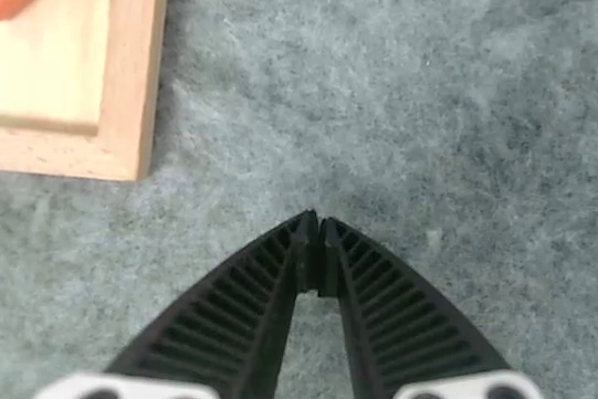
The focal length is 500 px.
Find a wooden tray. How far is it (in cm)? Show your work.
Position in the image: (75, 61)
Opposite edges: (14, 19), (161, 34)
Size in pixels = sqrt((161 - 14)^2 + (34 - 19)^2) = 148 px
True size ≈ 3.6 cm
Distance from the camera = focal length * true size / size in pixels = 500 * 3.6 / 148 = 12.2 cm
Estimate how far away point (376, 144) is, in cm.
13.3
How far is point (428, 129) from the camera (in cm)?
13.5
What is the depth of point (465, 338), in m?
0.085
